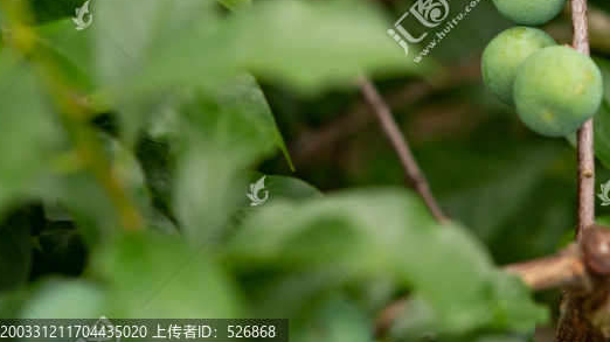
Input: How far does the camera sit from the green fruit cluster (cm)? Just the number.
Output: 35
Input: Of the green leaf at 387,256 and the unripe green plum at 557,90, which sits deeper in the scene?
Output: unripe green plum
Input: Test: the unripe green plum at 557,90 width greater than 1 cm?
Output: yes
